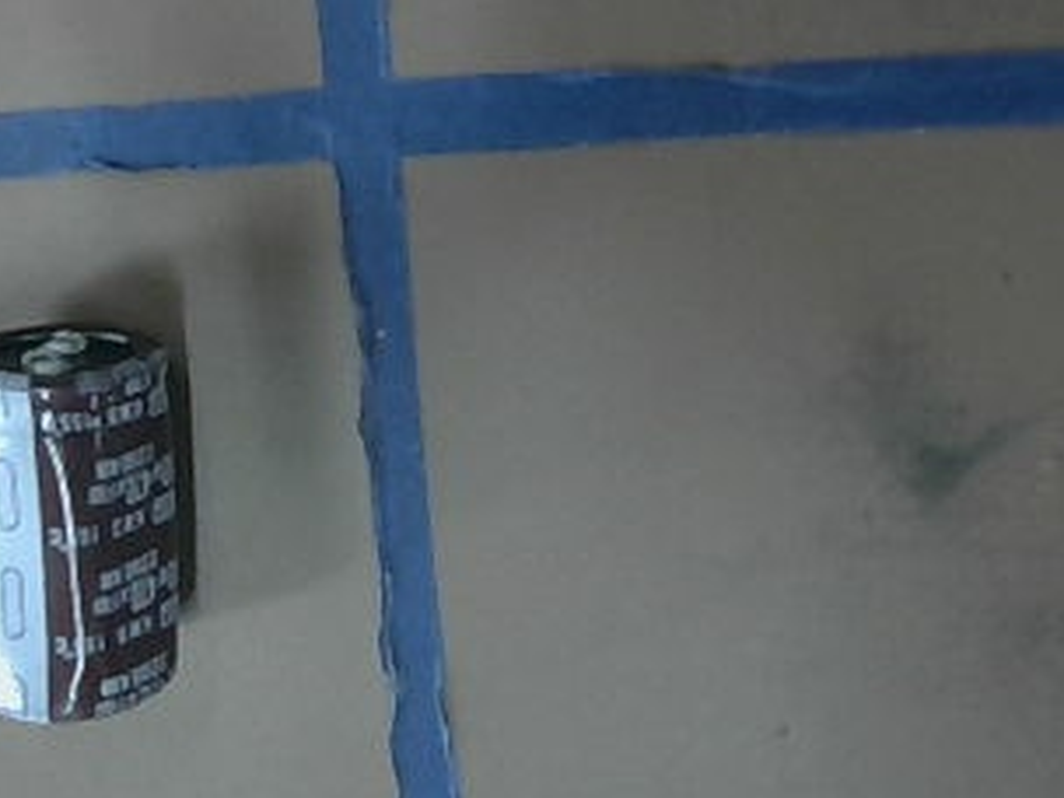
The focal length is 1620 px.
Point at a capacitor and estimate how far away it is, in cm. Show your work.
Position in the image: (75, 495)
Endpoints: (57, 328), (92, 715)
Size in the image = sqrt((92 - 57)^2 + (715 - 328)^2) = 389 px
Physical size: about 5.5 cm
Depth = focal length * physical size / size in the image = 1620 * 5.5 / 389 = 22.9 cm
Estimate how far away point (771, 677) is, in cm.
24.6
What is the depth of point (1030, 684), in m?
0.242
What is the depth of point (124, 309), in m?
0.240
